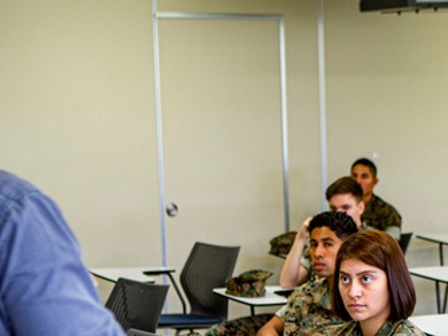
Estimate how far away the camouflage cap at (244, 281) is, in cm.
654.7
